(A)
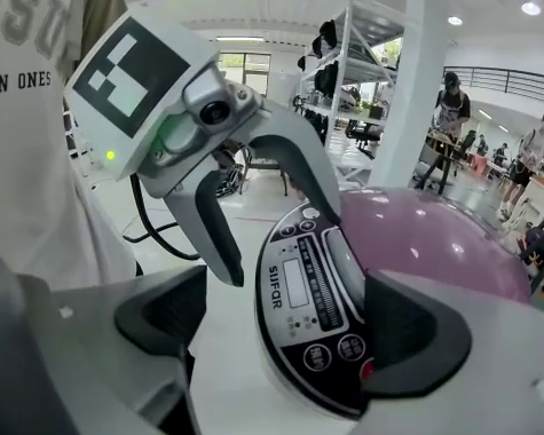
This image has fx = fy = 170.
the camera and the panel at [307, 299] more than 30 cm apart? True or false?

false

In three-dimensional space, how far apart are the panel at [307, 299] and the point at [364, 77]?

190.5 cm

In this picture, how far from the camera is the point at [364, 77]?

115.0 cm

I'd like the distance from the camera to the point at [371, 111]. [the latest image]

122.9 cm

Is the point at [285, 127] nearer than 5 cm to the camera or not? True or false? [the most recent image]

false

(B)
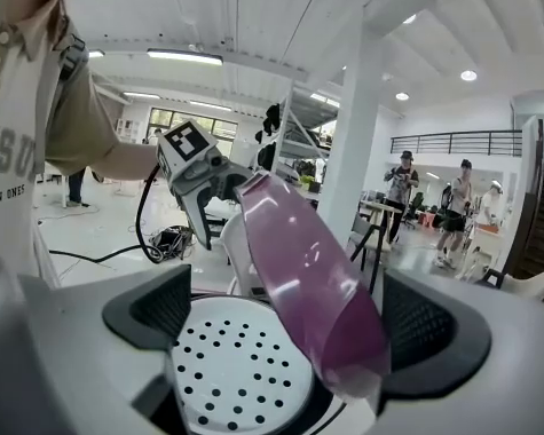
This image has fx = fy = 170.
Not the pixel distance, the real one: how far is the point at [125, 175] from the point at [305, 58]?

271.0 cm

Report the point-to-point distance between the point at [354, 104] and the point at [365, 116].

12.9 cm

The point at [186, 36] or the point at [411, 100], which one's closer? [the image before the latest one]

the point at [186, 36]

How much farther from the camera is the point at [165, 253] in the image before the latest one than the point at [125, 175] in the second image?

113.2 cm

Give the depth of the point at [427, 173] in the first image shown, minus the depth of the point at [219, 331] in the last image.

70.6 cm

